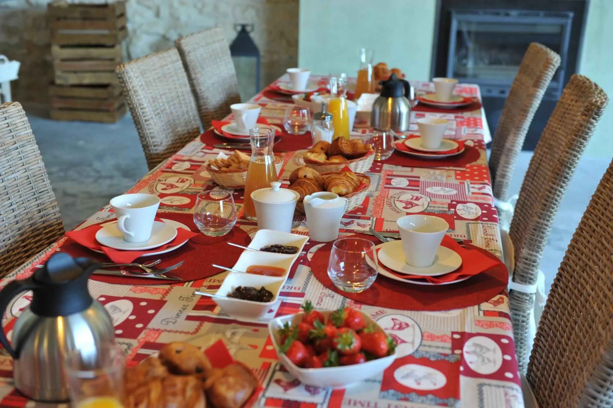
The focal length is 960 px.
**is the bowl of strawberries at <331, 347> behind the point at <434, 292> depth-wise**
No.

**How distant is the white dinner plate at <163, 251> from the white ceramic bowl at <328, 372>? I need it in m.**
About 0.56m.

**Estimate depth: the white dinner plate at <163, 251>. I need it in m.**
About 1.91m.

**Which of these is closer to the viewer: the red placemat at <418, 293> or the glass carafe of juice at <258, 166>?**
The red placemat.

